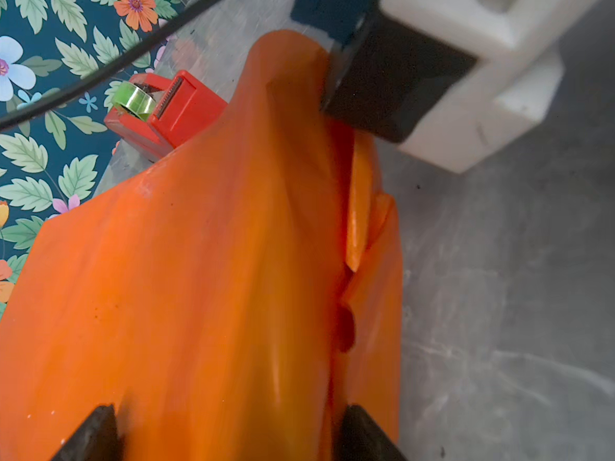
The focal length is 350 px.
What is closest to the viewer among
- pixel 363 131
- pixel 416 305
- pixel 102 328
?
pixel 363 131

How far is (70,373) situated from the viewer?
115 mm

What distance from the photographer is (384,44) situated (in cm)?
7.5

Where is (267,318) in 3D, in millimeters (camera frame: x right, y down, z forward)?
(-9, 18, 75)

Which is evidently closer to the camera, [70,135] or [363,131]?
[363,131]

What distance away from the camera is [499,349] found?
0.415ft

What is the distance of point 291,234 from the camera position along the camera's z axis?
0.269ft

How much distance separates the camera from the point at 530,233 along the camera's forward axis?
0.138 metres

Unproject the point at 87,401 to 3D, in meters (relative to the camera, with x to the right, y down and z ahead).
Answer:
(-0.072, 0.052, 0.101)

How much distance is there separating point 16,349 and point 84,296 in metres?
0.062

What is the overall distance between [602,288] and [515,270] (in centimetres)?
2.0

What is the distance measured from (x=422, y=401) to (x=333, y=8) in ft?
0.381

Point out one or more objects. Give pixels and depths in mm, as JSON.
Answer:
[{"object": "paper", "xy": [211, 290], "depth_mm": 88}]

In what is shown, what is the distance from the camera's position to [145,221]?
0.134m

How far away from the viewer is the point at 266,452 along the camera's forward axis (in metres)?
0.067

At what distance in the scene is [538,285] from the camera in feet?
0.426

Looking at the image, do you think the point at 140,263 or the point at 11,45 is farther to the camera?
the point at 11,45

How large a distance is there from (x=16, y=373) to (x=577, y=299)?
21.9 cm
